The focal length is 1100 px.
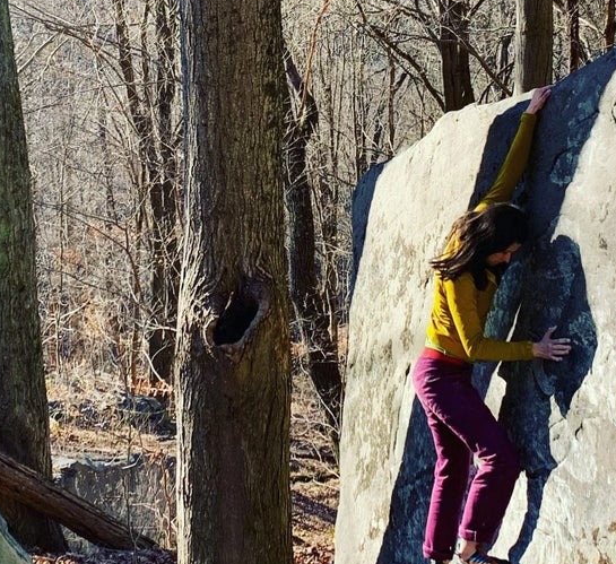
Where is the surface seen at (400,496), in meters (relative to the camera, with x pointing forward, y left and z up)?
(4.87, -0.40, -0.94)

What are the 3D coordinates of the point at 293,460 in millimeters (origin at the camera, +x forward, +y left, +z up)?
(12189, 168, -1972)

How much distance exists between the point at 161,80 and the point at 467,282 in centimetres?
941

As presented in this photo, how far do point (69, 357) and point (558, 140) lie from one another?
40.9 feet

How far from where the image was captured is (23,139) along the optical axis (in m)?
6.93

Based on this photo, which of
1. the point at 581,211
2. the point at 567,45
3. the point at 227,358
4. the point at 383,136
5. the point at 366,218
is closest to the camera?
the point at 581,211

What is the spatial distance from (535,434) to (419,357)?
0.56m

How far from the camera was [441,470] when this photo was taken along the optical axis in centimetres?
424

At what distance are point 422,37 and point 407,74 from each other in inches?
55.4

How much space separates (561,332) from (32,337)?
13.2 feet

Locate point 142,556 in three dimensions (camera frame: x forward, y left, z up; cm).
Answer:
(703, 106, -176)

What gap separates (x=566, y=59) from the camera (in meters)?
12.5

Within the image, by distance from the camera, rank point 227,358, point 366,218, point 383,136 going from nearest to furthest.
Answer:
point 227,358 < point 366,218 < point 383,136

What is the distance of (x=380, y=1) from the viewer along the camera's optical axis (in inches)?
502

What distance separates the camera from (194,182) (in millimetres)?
4890

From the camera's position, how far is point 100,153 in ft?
55.5

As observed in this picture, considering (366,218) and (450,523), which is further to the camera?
(366,218)

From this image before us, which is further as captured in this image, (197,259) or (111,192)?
(111,192)

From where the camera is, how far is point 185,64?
4895 mm

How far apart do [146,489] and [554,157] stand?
7.69 meters

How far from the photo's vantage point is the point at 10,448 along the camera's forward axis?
6896mm

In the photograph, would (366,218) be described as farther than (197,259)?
Yes

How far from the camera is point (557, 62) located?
43.0 ft
